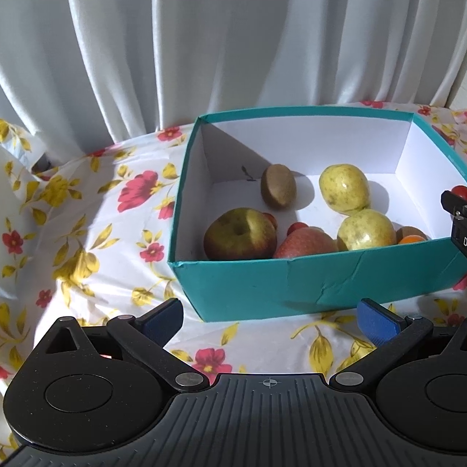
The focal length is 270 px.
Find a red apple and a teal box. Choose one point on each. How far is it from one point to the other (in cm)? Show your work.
Red apple: at (305, 241), depth ≈ 22.3 cm
Teal box: at (408, 163), depth ≈ 34.0 cm
Difference across the image ≈ 20.0 cm
Depth difference = 34.0 − 22.3 = 11.7 cm
Total distance = √(difference across the image² + depth difference²) = √(20.0² + 11.7²) = 23.2 cm
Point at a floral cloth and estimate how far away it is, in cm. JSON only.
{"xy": [77, 235], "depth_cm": 32.1}
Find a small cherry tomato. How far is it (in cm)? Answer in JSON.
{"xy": [460, 191], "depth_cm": 19.9}
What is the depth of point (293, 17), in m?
0.357
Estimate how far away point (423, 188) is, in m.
0.318
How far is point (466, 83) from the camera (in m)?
0.489
